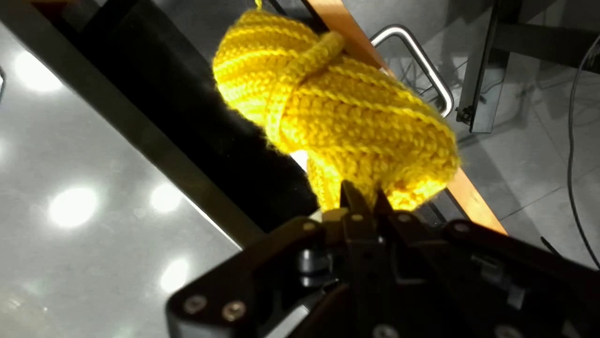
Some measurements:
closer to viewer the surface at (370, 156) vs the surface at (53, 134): the surface at (370, 156)
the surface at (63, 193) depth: 27.5 centimetres
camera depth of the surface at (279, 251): 10.5 centimetres
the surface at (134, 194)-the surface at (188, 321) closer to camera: the surface at (188, 321)
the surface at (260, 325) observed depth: 9.1 centimetres
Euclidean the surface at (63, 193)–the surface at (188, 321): 25.6 centimetres
